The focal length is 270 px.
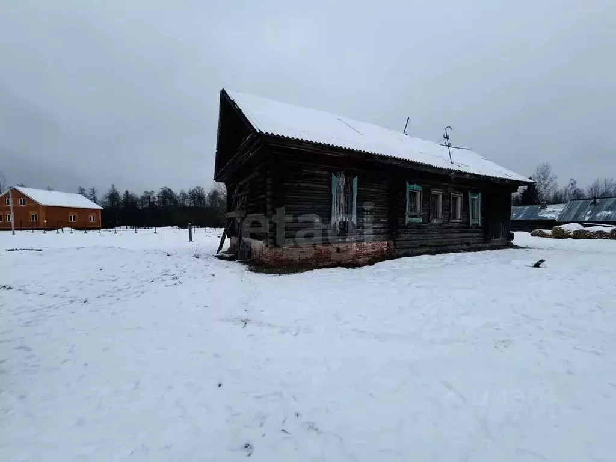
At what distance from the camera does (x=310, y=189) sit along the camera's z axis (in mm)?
8719

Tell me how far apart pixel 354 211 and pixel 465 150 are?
40.2ft

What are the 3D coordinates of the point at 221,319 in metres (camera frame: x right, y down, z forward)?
(-1.49, 1.52, 4.65)

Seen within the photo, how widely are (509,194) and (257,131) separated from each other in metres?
14.6

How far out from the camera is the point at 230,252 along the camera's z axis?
12055mm

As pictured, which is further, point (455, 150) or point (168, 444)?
point (455, 150)

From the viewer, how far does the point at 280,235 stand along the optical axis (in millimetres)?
8234

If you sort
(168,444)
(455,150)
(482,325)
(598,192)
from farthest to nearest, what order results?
1. (598,192)
2. (455,150)
3. (482,325)
4. (168,444)

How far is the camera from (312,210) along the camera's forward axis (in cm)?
874

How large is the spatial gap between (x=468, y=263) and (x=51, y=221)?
48333mm

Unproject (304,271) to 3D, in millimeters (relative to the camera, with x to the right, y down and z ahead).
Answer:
(-118, 1211, 8211)

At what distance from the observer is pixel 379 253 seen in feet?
33.7

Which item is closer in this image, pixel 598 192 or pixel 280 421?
pixel 280 421

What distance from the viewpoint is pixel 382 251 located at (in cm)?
1039

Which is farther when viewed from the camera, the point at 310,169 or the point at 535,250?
the point at 535,250

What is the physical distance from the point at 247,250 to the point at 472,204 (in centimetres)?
1090

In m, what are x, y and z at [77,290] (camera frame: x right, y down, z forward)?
(-5.00, 1.28, 5.88)

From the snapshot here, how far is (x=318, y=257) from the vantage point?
8.82 metres

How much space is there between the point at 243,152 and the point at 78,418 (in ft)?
27.6

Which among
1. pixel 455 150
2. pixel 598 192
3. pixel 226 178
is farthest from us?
pixel 598 192

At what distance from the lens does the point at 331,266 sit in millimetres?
8953

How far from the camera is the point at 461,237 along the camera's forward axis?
12.8 m

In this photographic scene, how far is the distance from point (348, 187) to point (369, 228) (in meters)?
1.79
